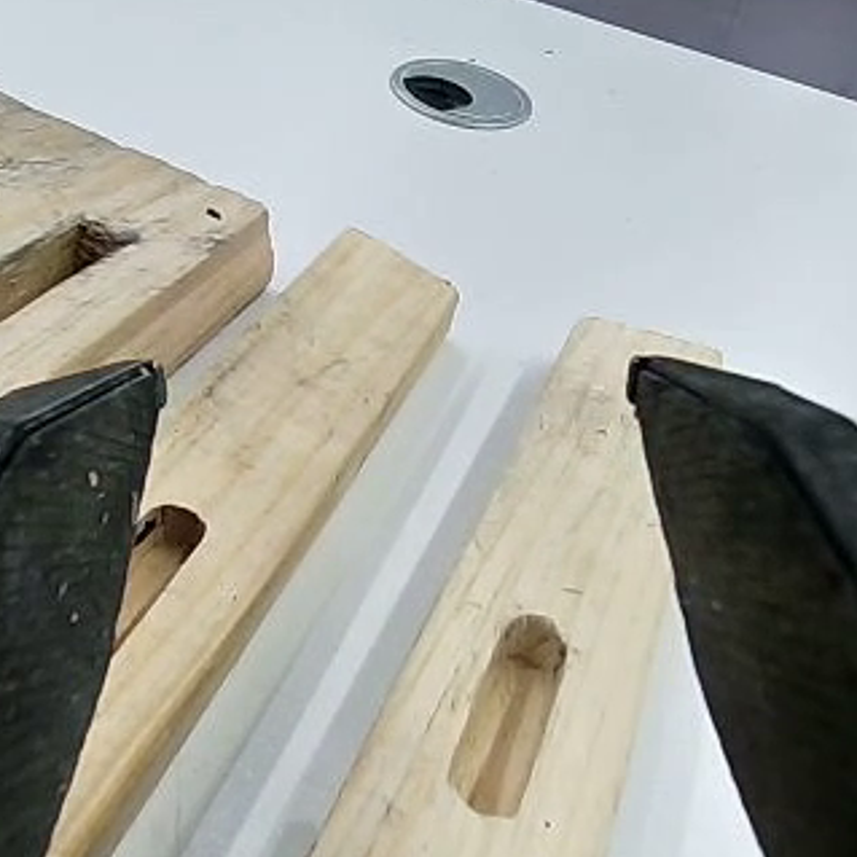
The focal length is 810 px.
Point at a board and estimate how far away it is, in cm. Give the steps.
Position in the image: (479, 799)
Edges: (436, 607), (640, 709)
Size in pixels = √((640 - 436)² + (709 - 607)²) = 228 px
True size ≈ 3.5 cm
Distance = focal length × true size / size in pixels = 810 × 3.5 / 228 = 12.4 cm
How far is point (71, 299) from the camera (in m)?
0.166
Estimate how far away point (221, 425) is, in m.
0.157
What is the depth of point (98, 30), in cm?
31.8
